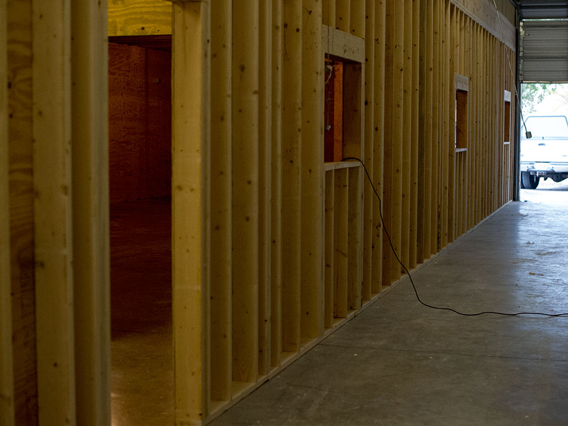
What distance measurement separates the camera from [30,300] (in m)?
3.14

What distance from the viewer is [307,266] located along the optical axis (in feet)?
19.1

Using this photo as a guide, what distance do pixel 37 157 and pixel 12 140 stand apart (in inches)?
4.4

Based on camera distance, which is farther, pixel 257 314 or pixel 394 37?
pixel 394 37

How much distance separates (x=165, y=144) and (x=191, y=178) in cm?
1386

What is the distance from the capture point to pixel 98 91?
3322 millimetres

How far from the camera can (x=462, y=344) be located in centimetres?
582

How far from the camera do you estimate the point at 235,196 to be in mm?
4740

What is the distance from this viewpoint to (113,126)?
16143 mm

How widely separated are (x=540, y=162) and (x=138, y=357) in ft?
53.5

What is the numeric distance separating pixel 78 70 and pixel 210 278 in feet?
5.28

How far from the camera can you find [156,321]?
261 inches

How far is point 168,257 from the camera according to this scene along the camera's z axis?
9.83 metres

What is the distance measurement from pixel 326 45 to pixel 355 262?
200 centimetres

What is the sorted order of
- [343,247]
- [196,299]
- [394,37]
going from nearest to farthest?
[196,299] < [343,247] < [394,37]

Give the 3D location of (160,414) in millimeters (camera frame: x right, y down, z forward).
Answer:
(-705, 1157, 4476)

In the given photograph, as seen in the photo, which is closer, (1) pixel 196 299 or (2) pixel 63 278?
(2) pixel 63 278

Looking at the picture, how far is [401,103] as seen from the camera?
8.26 m

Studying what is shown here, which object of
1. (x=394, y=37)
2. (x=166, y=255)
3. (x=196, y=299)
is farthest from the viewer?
(x=166, y=255)

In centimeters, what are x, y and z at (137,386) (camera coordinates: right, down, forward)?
(-93, 110, 498)

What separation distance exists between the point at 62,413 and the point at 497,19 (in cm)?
1317

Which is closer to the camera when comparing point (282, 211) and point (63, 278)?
point (63, 278)

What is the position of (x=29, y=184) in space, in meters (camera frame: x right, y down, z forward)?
(-1.01, -0.11, 3.11)
